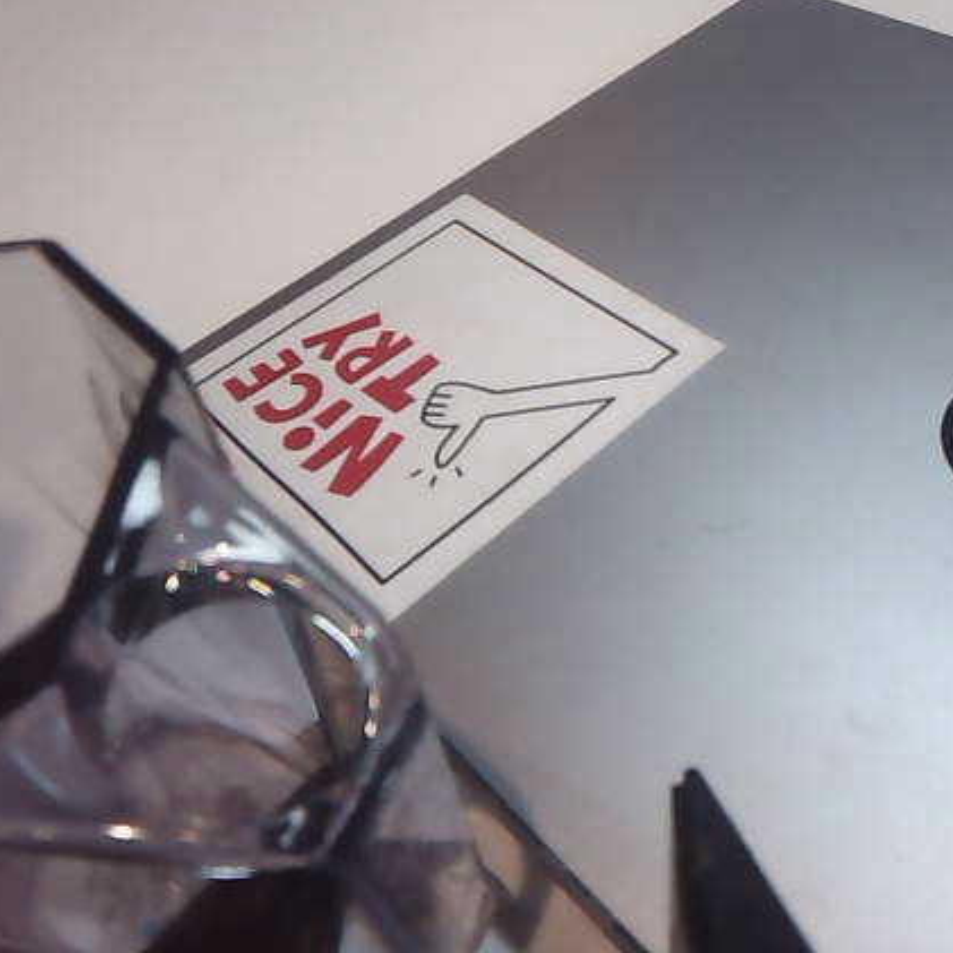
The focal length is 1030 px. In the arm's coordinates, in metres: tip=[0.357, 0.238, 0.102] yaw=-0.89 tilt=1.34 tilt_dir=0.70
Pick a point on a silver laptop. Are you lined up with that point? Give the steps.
Silver laptop: pixel (949, 569)
Going straight down, the gripper lands: below the image
Error right in the image ≈ 0.060 m
Error up in the image ≈ 0.063 m
Image right, in the arm's axes = (cos(yaw), sin(yaw)) = (cos(-0.89), sin(-0.89)) = (0.629, -0.777)
Image up, in the arm's axes = (-sin(yaw), cos(yaw)) = (0.777, 0.629)
Move = error right × image right + error up × image up = 0.060 × (0.629, -0.777) + 0.063 × (0.777, 0.629) = (0.087, -0.007) m
Goal = tip + move = (0.357, 0.238) + (0.087, -0.007) = (0.444, 0.231) m
Length of the move = √(0.087² + (-0.007)²) = 0.087 m
Lined up (within 0.02 m)? 0.087 ≥ 0.02, so no
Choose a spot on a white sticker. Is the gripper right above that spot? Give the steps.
White sticker: pixel (447, 376)
Going straight down, the gripper lands: below the image
Error right in the image ≈ -0.034 m
Error up in the image ≈ 0.119 m
Image right, in the arm's axes = (cos(yaw), sin(yaw)) = (cos(-0.89), sin(-0.89)) = (0.629, -0.777)
Image up, in the arm's axes = (-sin(yaw), cos(yaw)) = (0.777, 0.629)
Move = error right × image right + error up × image up = -0.034 × (0.629, -0.777) + 0.119 × (0.777, 0.629) = (0.071, 0.101) m
Goal = tip + move = (0.357, 0.238) + (0.071, 0.101) = (0.428, 0.339) m
Length of the move = √(0.071² + 0.101²) = 0.123 m
Lined up (within 0.02 m)? 0.123 ≥ 0.02, so no
